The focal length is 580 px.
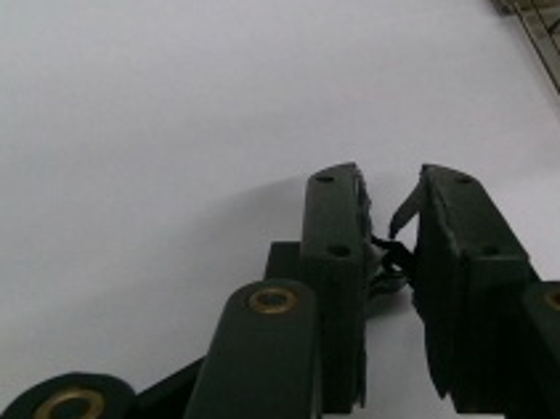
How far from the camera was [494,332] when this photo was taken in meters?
0.071

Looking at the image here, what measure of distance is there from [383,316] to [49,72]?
77 mm

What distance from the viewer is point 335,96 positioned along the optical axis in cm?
12.5

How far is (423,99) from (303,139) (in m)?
0.032

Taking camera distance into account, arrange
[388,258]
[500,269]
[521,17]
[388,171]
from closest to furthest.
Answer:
[500,269] → [388,258] → [388,171] → [521,17]

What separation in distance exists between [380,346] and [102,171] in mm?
59

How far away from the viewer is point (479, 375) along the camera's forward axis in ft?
0.237

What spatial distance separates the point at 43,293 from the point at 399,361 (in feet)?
0.203

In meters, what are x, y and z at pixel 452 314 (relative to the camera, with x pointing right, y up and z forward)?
(0.023, -0.014, 0.073)

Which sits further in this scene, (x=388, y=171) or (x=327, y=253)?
(x=388, y=171)

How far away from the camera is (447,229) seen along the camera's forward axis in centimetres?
7.7

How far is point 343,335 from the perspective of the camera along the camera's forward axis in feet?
0.237

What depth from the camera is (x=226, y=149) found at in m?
0.114

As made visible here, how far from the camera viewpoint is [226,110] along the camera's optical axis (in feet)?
0.385

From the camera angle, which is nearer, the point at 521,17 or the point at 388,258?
the point at 388,258

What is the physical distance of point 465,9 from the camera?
14.5 cm

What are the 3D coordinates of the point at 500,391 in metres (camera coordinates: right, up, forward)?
(0.029, -0.024, 0.072)

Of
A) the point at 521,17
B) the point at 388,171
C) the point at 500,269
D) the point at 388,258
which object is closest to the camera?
the point at 500,269

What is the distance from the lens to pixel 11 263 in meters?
0.097

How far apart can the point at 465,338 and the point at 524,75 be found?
9.4 centimetres

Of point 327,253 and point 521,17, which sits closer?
point 327,253

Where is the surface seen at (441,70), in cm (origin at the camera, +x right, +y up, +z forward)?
(3.9, 3.4, 13.4)

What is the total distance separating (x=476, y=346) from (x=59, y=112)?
3.26 inches
